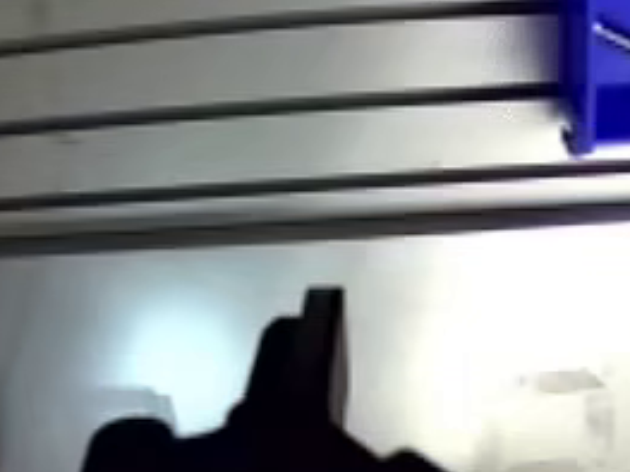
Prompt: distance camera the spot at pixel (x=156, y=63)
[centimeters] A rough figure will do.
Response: 51 cm

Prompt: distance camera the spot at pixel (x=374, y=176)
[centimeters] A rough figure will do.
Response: 54 cm

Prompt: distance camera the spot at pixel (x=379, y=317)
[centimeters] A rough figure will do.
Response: 57 cm

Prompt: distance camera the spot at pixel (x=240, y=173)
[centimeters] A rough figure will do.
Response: 54 cm

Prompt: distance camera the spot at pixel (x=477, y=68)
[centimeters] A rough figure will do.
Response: 50 cm

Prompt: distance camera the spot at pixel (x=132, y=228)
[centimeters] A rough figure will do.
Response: 56 cm

